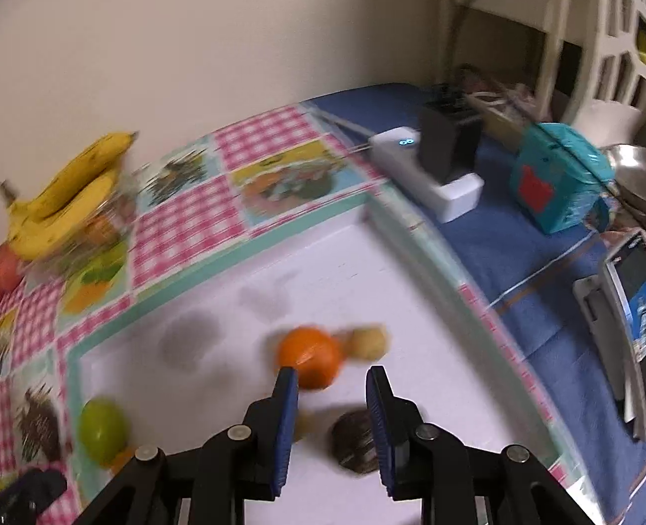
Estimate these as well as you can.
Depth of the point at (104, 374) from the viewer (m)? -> Estimated at 0.198 meters.
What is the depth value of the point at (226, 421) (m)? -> It's roughly 0.171 meters from the lens.
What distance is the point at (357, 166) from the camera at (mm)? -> About 294 millimeters from the camera.
